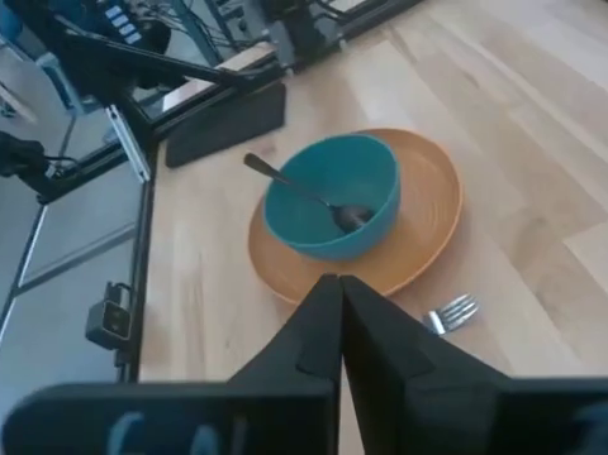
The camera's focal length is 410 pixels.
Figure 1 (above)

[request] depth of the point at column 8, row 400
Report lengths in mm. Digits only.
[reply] 2053
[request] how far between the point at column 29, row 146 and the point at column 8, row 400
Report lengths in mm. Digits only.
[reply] 1843
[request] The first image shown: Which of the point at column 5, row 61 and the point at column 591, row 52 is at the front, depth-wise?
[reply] point at column 591, row 52
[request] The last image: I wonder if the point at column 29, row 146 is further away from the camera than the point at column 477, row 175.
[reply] Yes
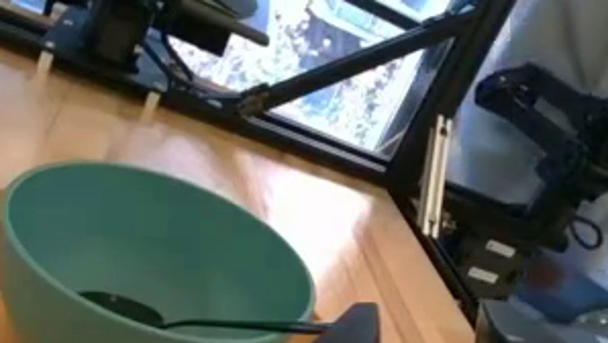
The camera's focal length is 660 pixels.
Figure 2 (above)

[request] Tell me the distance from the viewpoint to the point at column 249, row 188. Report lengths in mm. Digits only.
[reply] 656
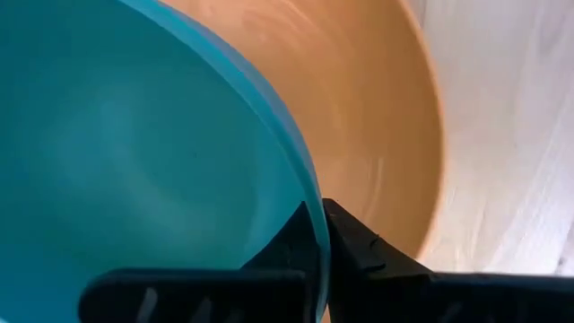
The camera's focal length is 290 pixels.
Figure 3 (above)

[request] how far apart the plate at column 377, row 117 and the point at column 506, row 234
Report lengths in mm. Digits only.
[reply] 110
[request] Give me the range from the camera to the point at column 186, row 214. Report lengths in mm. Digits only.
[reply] 132
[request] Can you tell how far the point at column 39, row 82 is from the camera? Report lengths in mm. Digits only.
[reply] 111
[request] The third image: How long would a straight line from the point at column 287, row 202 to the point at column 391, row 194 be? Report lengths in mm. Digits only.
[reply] 81
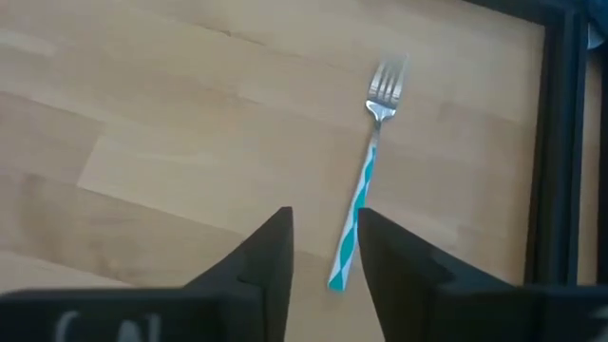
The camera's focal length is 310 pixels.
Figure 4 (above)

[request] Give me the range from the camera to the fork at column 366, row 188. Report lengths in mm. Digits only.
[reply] 225
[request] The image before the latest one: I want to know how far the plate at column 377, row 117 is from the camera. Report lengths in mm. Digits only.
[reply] 159
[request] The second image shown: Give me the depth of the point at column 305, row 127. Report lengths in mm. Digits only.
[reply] 858
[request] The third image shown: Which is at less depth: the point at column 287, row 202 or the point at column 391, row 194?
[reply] point at column 287, row 202
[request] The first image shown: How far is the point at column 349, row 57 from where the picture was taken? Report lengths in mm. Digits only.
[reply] 728
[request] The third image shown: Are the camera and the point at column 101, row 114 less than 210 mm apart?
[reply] Yes
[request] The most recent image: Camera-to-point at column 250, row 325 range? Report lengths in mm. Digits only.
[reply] 46
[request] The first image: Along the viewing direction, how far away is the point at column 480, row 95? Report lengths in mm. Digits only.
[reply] 528
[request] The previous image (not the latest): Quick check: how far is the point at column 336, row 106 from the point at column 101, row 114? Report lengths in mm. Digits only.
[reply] 112
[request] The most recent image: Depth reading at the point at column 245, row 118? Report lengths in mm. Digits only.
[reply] 231
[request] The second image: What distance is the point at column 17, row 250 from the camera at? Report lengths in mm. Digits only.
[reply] 269
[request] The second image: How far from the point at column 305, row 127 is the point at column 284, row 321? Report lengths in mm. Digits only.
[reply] 539
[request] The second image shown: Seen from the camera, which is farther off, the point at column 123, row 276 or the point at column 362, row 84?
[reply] point at column 362, row 84
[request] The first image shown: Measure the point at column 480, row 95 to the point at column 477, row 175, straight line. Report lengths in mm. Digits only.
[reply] 137
